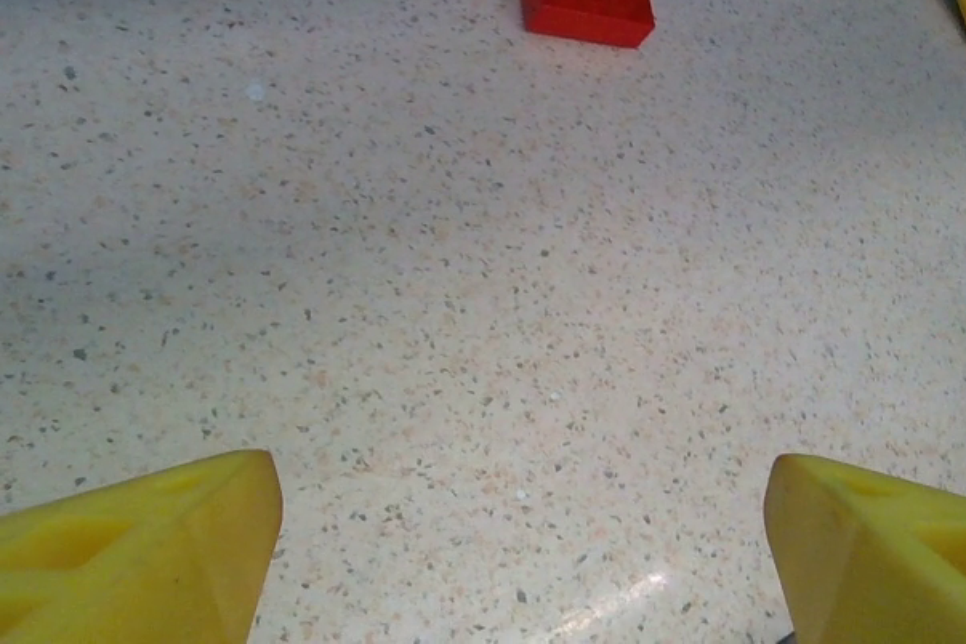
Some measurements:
The red lego lies at roughly 30.3 cm from the camera.
Lining my fingers up with the red lego takes a sideways move of 2.6 cm right.
Looking through the wrist camera, the vertical separation between the gripper's forward line and the red lego is 4.6 cm up.
